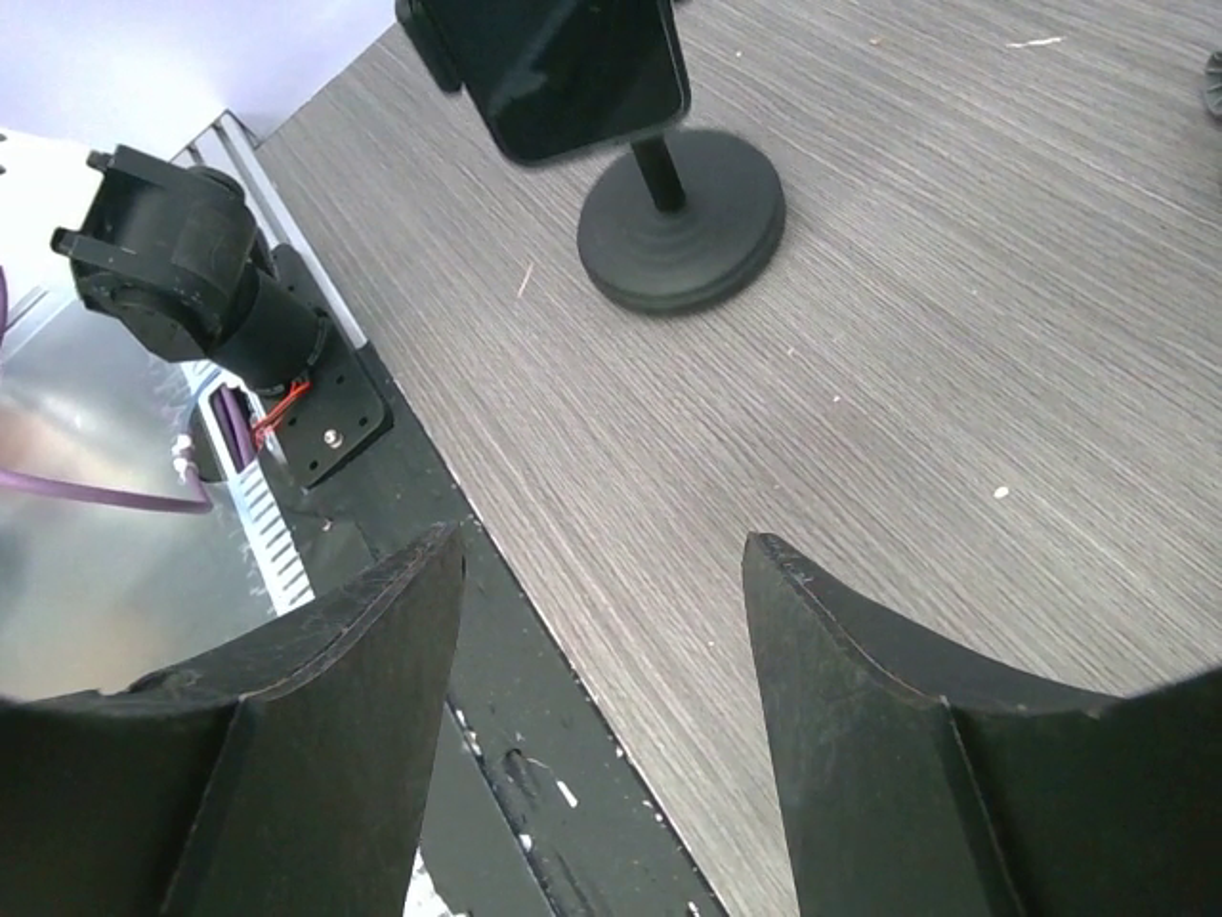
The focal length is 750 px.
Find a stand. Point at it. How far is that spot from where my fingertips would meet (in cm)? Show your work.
Where the fingertips would meet: pixel (599, 548), depth: about 14.9 cm
Stand: pixel (682, 226), depth: about 38.9 cm
Ahead = object depth - fingertip depth = 38.9 - 14.9 = 24.0 cm
Right of the fingertips: about 3.9 cm
Down from the fingertips: about -13.8 cm
Distance = sqrt(ahead^2 + right^2 + down^2) = sqrt(24.0^2 + 3.9^2 + (-13.8)^2) = 28.0 cm
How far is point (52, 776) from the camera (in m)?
0.046
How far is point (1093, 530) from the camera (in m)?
0.284
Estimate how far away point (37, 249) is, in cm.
34.4
